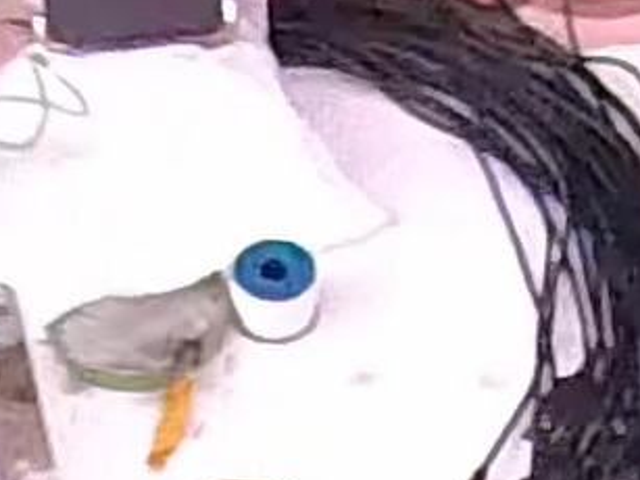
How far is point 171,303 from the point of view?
562mm

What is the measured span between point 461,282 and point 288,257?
67 mm

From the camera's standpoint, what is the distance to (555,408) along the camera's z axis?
0.519 m

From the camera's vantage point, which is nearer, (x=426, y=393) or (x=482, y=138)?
(x=426, y=393)

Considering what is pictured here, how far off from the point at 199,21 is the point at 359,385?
17.6 cm

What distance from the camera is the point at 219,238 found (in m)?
0.579

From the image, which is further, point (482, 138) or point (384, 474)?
point (482, 138)

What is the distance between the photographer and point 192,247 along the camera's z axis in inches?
22.75

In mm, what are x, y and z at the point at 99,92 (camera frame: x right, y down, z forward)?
(-87, -58, 618)

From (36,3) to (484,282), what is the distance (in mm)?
214

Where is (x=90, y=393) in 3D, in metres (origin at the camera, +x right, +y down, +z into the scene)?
(-0.080, 0.054, 0.541)

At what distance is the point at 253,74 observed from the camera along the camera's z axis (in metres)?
0.619

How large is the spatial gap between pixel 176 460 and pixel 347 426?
2.36 inches

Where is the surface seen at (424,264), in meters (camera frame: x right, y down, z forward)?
(0.040, 0.009, 0.578)

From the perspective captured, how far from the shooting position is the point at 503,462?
503mm

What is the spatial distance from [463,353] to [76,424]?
0.457 ft

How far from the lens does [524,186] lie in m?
0.596

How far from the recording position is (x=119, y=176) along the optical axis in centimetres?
59.8

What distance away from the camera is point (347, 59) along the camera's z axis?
64.7 centimetres

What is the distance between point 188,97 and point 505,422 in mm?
190
